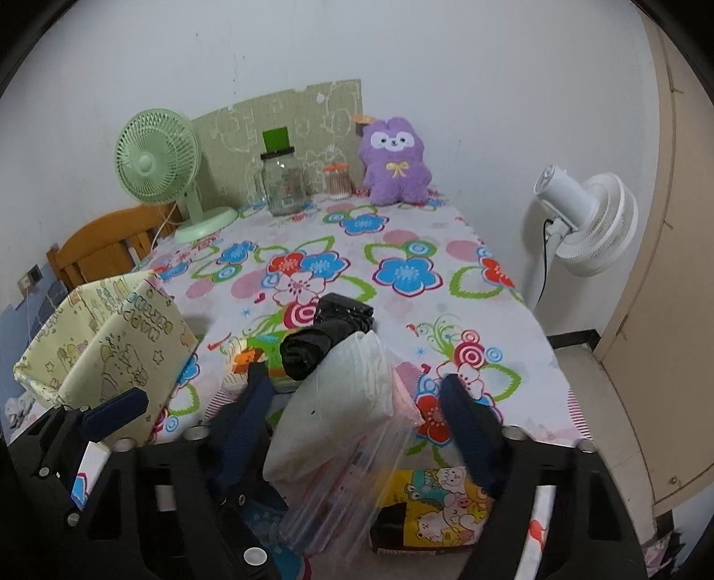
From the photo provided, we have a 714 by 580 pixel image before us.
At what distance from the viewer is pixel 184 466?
57 millimetres

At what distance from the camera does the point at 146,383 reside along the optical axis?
7.04 inches

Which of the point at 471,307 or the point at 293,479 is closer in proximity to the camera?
the point at 293,479

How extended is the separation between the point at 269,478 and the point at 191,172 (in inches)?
21.54

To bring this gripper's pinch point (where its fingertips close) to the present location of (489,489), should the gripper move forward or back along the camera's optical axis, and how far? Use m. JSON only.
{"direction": "back", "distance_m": 0.069}

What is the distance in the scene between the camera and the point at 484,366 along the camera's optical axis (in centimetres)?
20.4

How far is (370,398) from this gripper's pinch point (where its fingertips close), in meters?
0.016

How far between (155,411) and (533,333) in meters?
0.357

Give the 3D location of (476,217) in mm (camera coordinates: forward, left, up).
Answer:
(672, -332, 240)

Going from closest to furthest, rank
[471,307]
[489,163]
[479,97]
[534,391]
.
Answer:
[534,391] < [471,307] < [479,97] < [489,163]

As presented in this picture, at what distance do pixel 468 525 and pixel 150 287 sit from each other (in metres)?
0.287

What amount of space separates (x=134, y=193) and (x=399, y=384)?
2.084 ft

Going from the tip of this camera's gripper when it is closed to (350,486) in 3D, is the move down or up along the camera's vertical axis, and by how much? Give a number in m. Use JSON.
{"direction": "down", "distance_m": 0.058}

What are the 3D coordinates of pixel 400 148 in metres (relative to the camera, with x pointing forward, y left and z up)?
(0.480, -0.091, 0.314)

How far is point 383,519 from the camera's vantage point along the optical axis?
0.108 meters

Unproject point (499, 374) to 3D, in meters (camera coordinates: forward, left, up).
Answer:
(0.195, -0.116, -0.055)

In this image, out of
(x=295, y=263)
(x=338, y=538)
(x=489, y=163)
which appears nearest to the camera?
(x=338, y=538)

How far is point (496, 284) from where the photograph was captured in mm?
286

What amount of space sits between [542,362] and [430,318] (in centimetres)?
11.5

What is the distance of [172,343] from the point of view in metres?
0.219

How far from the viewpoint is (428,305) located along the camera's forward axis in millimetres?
271

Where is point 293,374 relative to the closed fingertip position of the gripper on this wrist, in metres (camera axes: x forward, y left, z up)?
(0.045, 0.041, -0.009)

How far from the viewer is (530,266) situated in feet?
2.458

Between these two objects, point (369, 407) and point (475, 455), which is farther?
point (369, 407)

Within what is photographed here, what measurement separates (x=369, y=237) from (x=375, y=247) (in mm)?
36

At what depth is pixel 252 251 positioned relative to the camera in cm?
42.5

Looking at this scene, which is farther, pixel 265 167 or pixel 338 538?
pixel 265 167
